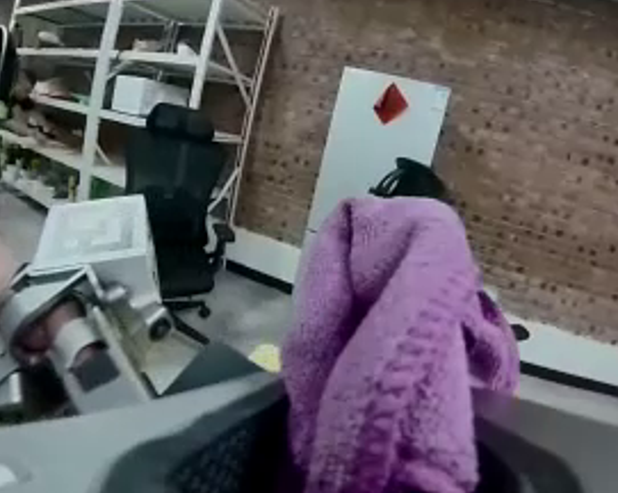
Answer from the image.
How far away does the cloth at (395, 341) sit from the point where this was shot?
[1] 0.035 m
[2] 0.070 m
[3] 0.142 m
2
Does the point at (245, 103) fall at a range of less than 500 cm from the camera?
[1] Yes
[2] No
1
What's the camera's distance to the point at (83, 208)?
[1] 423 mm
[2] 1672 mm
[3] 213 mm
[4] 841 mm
3
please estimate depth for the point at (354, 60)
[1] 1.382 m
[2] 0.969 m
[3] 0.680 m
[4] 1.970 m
4
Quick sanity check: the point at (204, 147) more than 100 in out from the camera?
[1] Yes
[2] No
2
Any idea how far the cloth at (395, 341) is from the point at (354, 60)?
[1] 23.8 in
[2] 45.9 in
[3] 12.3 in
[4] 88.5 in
4
